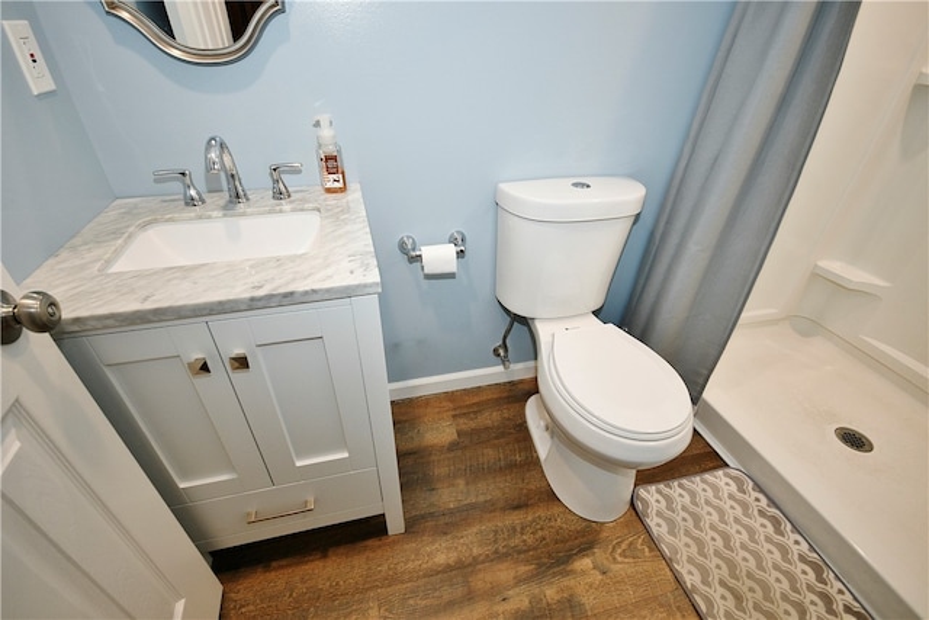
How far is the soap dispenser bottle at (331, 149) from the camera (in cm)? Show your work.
Edges: (321, 114), (335, 193)
Real span ≈ 20.7 cm
Apparent span = √((335 − 321)² + (193 − 114)²) = 80 px
Focal length ≈ 410 px
Depth = focal length × real span / apparent span = 410 × 20.7 / 80 = 106.1 cm
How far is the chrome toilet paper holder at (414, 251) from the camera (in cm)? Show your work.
Edges: (398, 248), (466, 243)
Real span ≈ 21.3 cm
Apparent span = √((466 − 398)² + (248 − 243)²) = 68 px
Depth = focal length × real span / apparent span = 410 × 21.3 / 68 = 128.4 cm
